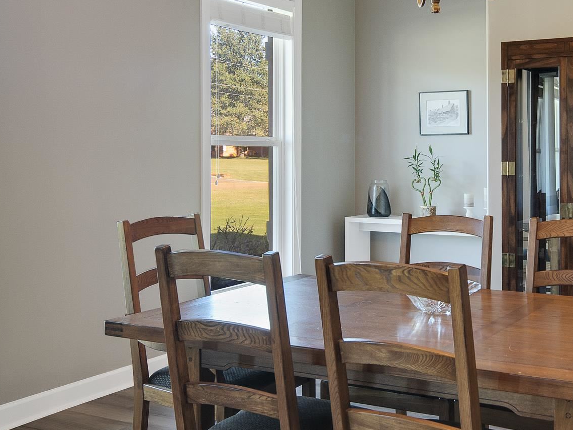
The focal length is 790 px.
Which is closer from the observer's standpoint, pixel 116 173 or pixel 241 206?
pixel 116 173

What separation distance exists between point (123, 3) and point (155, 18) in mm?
229

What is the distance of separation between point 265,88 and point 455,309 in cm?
406

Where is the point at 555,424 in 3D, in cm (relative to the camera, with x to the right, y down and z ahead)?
(64, 50, 181)

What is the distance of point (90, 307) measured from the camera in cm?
439

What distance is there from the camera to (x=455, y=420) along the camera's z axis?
105 inches

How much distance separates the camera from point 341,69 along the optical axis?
6.13m

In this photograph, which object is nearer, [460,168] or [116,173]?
[116,173]

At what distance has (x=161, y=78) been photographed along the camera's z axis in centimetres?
472

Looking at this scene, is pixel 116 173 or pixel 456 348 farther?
pixel 116 173

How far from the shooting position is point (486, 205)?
18.4 ft

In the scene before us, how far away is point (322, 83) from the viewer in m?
5.92

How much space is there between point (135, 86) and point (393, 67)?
2.28m

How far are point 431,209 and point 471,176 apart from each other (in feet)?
1.30

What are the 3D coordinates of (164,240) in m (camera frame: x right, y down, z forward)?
(-0.65, 0.13, 4.60)

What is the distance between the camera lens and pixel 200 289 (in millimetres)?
4870

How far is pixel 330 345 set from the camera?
1.92m

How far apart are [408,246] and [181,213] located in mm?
1843

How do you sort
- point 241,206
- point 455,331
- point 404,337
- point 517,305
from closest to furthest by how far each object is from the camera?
point 455,331
point 404,337
point 517,305
point 241,206

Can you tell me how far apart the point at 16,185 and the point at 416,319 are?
2.31m

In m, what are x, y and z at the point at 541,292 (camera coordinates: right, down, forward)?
(1.23, 0.38, 3.65)

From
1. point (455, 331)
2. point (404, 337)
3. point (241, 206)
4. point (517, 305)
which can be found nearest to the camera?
point (455, 331)

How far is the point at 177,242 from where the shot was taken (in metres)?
4.70
